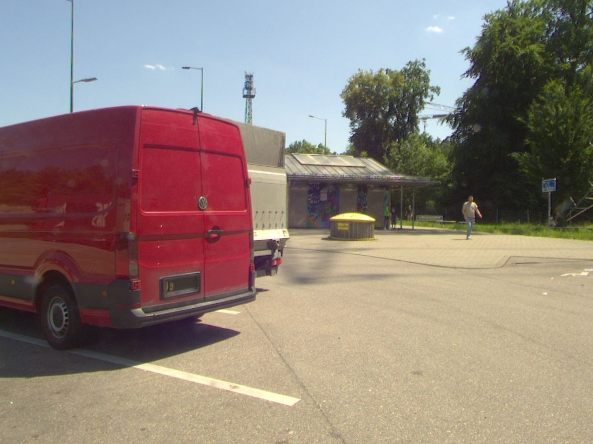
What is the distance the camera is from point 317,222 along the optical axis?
29.6 metres

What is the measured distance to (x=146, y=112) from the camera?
502cm

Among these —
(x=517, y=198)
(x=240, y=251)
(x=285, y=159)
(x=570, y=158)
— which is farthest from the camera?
(x=517, y=198)

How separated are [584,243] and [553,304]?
49.5 feet

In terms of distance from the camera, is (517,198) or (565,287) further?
(517,198)

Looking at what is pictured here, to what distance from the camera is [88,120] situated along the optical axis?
17.5 feet

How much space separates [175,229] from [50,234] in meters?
1.50

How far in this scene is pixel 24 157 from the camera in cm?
602

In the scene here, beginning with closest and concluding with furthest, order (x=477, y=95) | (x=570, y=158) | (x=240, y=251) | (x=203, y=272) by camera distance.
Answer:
1. (x=203, y=272)
2. (x=240, y=251)
3. (x=570, y=158)
4. (x=477, y=95)

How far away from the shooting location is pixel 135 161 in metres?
4.88

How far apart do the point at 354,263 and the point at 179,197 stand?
9.28 meters

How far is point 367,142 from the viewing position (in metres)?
65.2

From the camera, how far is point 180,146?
17.4ft

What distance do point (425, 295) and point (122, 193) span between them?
5.86 metres

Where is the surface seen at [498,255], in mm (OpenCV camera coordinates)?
(6322, 1023, 16030)

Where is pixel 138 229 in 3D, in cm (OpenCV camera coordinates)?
(-153, 6, 487)

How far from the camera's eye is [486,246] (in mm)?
19209

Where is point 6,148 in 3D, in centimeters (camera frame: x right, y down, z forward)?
(-367, -89, 630)

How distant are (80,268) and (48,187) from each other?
3.70 ft

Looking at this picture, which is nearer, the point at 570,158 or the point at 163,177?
the point at 163,177

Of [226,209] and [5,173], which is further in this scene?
[5,173]

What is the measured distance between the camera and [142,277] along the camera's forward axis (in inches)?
193

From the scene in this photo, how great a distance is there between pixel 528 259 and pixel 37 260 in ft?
45.5
